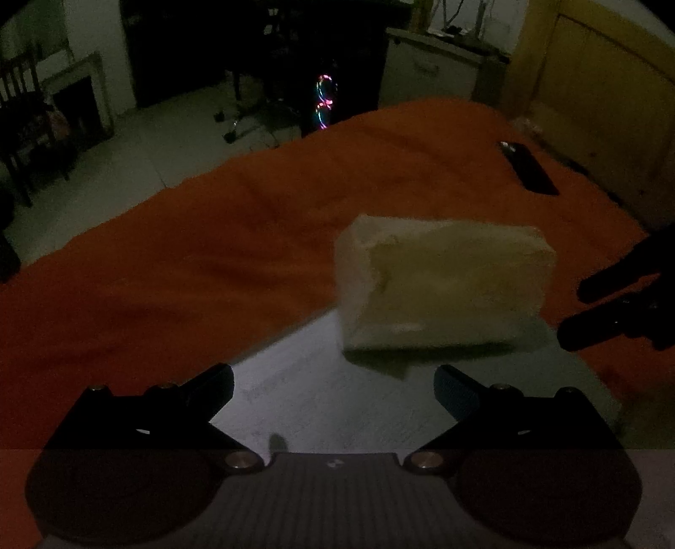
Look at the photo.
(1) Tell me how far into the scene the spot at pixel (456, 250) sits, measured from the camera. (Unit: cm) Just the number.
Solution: 16.5
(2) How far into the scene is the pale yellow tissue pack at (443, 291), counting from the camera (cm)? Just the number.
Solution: 17.4
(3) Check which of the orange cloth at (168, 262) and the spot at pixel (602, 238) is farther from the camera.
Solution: spot at pixel (602, 238)
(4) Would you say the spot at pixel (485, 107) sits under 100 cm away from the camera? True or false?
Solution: True
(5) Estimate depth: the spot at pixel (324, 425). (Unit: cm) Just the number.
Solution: 18.3
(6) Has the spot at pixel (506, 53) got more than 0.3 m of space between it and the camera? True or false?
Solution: True
